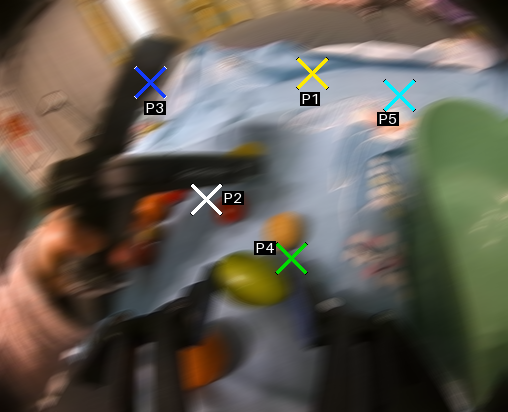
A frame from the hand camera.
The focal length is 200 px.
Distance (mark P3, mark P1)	42 cm
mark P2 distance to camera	22 cm
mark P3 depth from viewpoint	8 cm
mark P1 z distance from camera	35 cm
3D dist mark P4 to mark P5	29 cm
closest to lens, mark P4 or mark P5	mark P4
